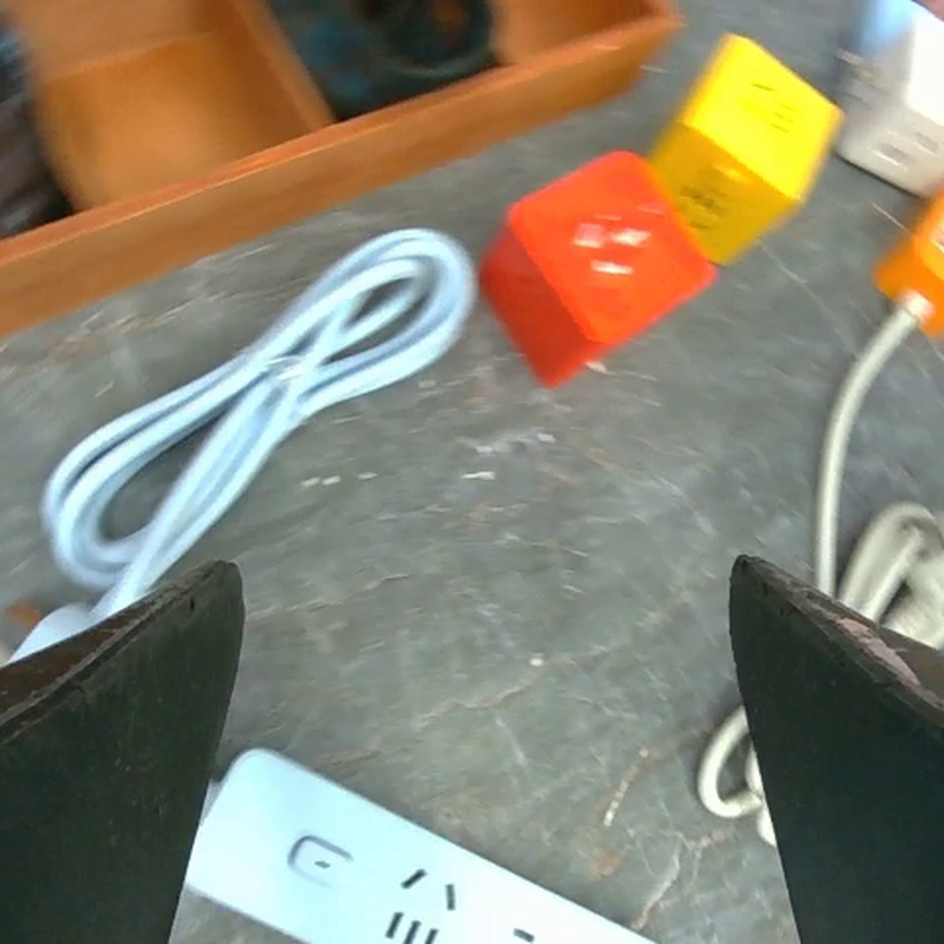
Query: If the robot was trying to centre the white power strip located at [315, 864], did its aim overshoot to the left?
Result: No.
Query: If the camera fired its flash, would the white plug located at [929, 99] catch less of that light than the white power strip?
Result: Yes.
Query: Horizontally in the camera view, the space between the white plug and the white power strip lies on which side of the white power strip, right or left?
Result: Right.
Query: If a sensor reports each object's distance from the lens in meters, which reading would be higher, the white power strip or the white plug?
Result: The white plug.
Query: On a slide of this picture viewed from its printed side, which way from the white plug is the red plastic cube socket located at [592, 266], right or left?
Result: Left.
